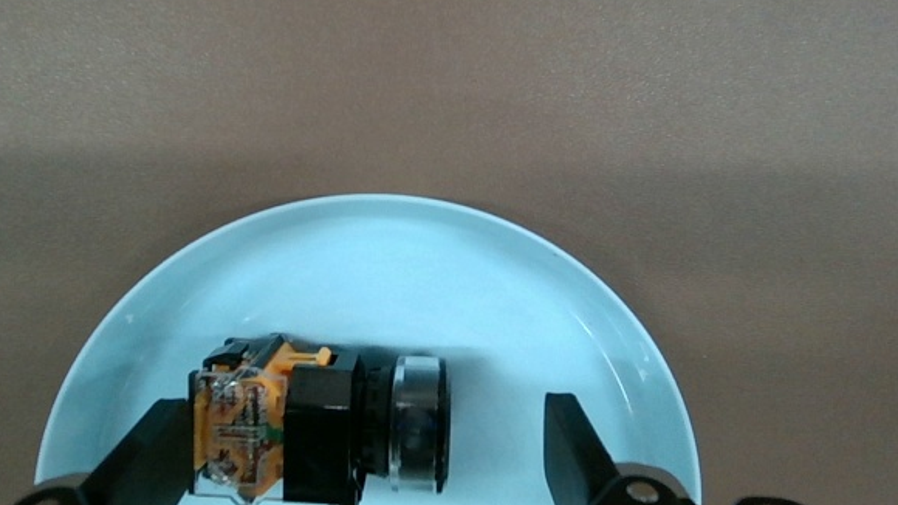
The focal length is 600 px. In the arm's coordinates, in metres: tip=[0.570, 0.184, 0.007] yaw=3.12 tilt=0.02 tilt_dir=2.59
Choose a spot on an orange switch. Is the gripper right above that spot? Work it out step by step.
Orange switch: at (313, 423)
Spot straight below the gripper: (371, 408)
Gap right in the image ≈ -0.013 m
Gap up in the image ≈ 0.006 m (measured in the arm's xy plane; from this camera angle, the point appears below the landing spot)
Image right, in the arm's axes = (cos(yaw), sin(yaw)) = (cos(3.12), sin(3.12)) = (-1.000, 0.022)
Image up, in the arm's axes = (-sin(yaw), cos(yaw)) = (-0.022, -1.000)
Move = gap right * image right + gap up * image up = -0.013 * (-1.000, 0.022) + 0.006 * (-0.022, -1.000) = (0.013, -0.006) m
Target = tip + move = (0.570, 0.184) + (0.013, -0.006) = (0.583, 0.178) m
Length of the move = sqrt(0.013^2 + (-0.006)^2) = 0.014 m
Lined up (within 0.02 m)? 0.014 < 0.02, so yes
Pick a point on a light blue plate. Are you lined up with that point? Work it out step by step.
Light blue plate: at (372, 253)
Spot straight below the gripper: (371, 408)
Gap right in the image ≈ 0.001 m
Gap up in the image ≈ 0.040 m
Image right, in the arm's axes = (cos(yaw), sin(yaw)) = (cos(3.12), sin(3.12)) = (-1.000, 0.022)
Image up, in the arm's axes = (-sin(yaw), cos(yaw)) = (-0.022, -1.000)
Move = gap right * image right + gap up * image up = 0.001 * (-1.000, 0.022) + 0.040 * (-0.022, -1.000) = (-0.002, -0.040) m
Target = tip + move = (0.570, 0.184) + (-0.002, -0.040) = (0.568, 0.144) m
Length of the move = sqrt((-0.002)^2 + (-0.040)^2) = 0.040 m
Lined up (within 0.02 m)? 0.040 >= 0.02, so no
